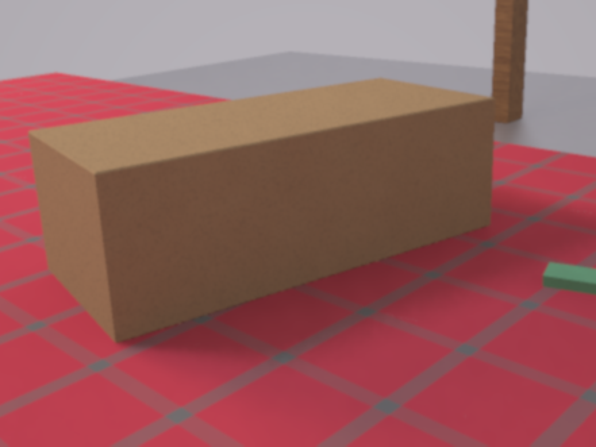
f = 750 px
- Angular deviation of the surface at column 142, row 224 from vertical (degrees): 0
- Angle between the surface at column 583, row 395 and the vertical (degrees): 90
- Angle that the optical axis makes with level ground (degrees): 20
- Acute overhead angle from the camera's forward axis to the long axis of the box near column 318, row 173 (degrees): 57
